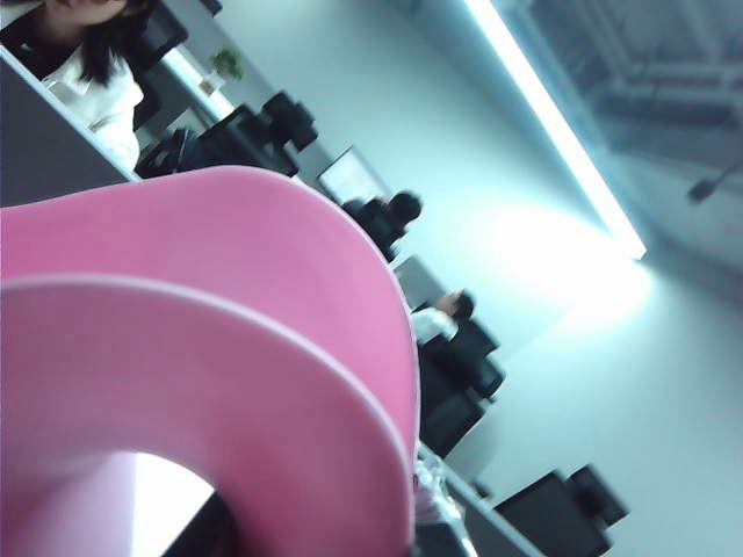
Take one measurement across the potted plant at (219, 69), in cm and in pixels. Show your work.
True size ~ 23.5 cm
Endpoints: (204, 77), (239, 60)
Size in pixels = sqrt((239 - 204)**2 + (77 - 60)**2) = 39 px
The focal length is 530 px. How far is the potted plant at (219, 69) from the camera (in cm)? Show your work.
Distance from the camera = focal length * true size / size in pixels = 530 * 23.5 / 39 = 319.4 cm
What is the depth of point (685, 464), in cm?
292.7
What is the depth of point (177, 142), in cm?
236.9
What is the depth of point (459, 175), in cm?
394.9
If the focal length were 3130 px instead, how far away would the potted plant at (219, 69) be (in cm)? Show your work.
Distance from the camera = focal length * true size / size in pixels = 3130 * 23.5 / 39 = 1886.0 cm
